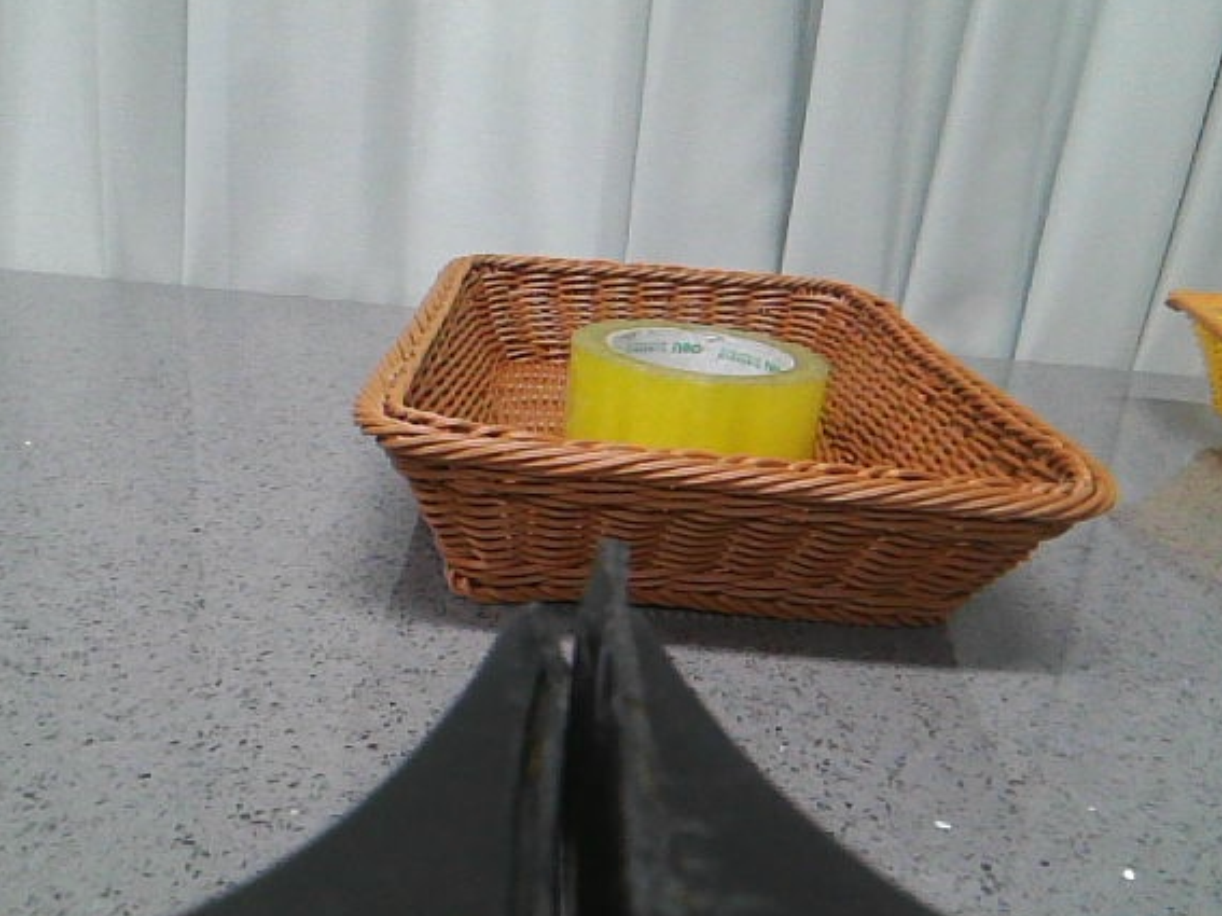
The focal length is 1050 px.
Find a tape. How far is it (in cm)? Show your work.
Location: (654, 382)
Endpoints: (570, 375), (821, 400)
Size in the image = √((821 - 570)² + (400 - 375)²) = 252 px
Physical size ≈ 10.3 cm
Depth = focal length × physical size / size in the image = 1050 × 10.3 / 252 = 42.9 cm
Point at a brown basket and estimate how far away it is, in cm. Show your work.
Location: (936, 486)
Endpoints: (357, 420), (1093, 462)
Size in the image = √((1093 - 357)² + (462 - 420)²) = 737 px
Physical size ≈ 23.9 cm
Depth = focal length × physical size / size in the image = 1050 × 23.9 / 737 = 34.1 cm
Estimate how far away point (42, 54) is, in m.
0.717
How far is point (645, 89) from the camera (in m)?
0.734
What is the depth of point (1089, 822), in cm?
27.6
